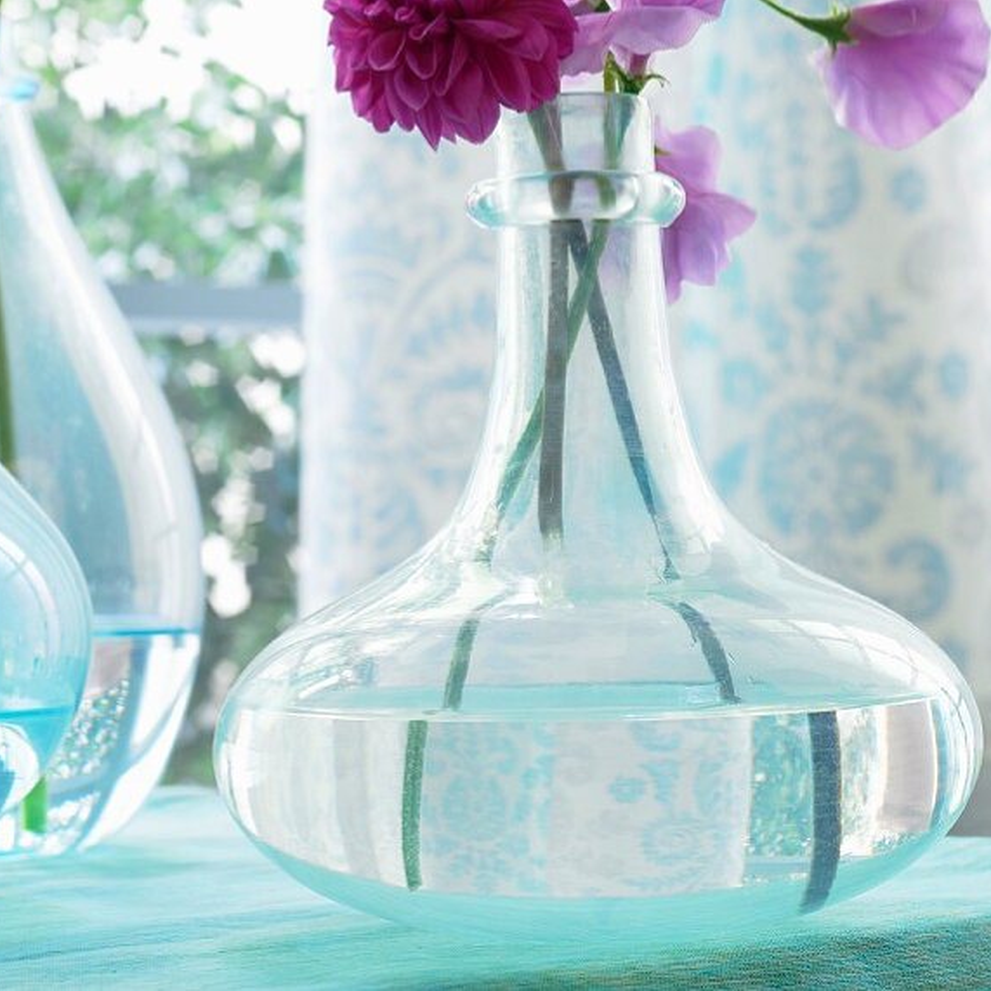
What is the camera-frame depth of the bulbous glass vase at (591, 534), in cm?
110.6
